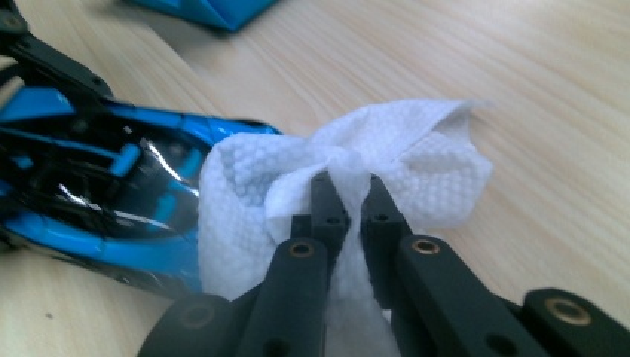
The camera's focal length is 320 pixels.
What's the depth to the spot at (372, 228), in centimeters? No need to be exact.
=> The depth is 7 cm.
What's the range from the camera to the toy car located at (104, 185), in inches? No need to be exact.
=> About 4 in.
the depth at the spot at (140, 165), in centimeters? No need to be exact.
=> Its depth is about 11 cm.
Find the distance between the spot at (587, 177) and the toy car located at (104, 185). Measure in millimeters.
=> Around 179 mm, point to point.
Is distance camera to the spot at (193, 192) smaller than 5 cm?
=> no
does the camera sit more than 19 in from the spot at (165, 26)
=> no
